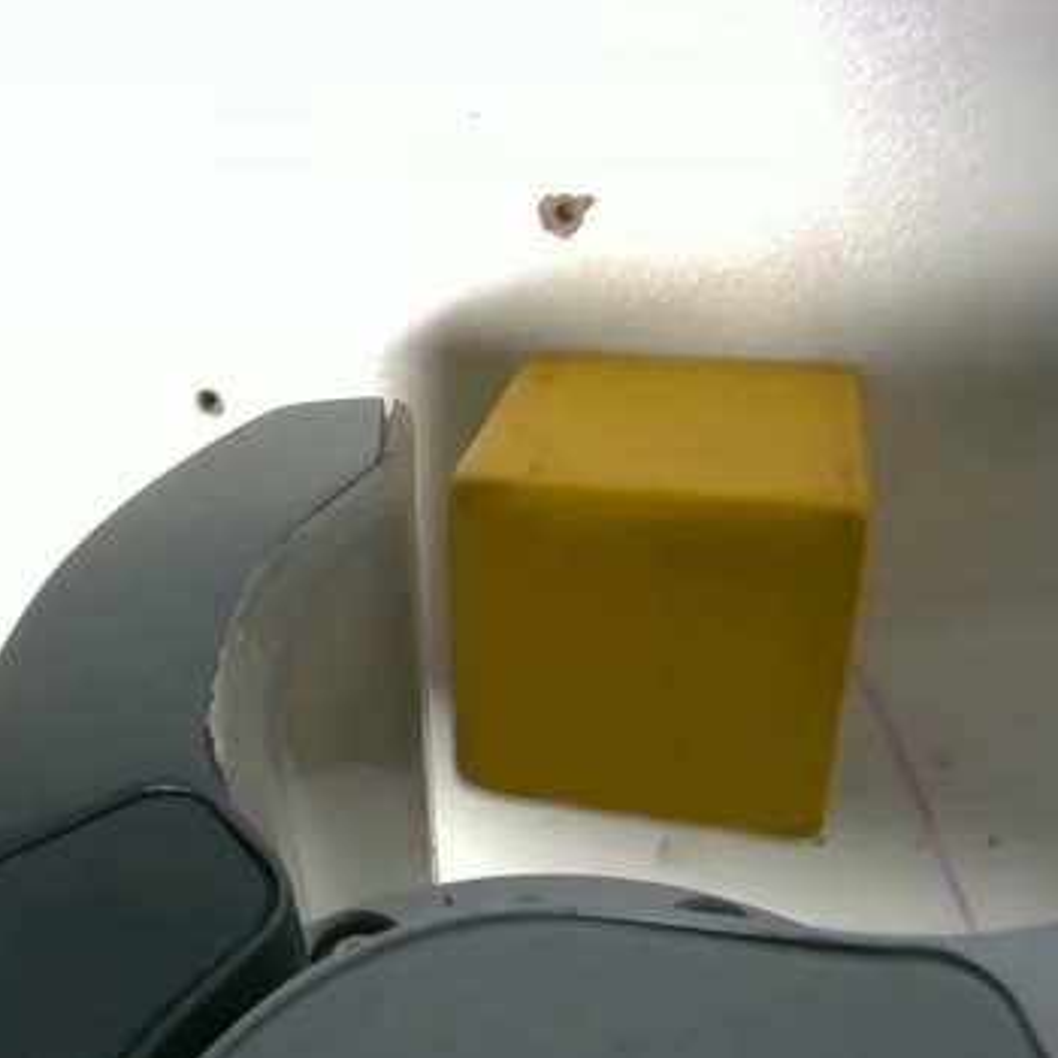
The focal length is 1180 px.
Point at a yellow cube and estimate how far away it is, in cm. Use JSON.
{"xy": [654, 512], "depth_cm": 11.1}
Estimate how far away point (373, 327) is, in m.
0.15
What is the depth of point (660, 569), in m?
0.11
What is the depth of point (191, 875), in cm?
6.9
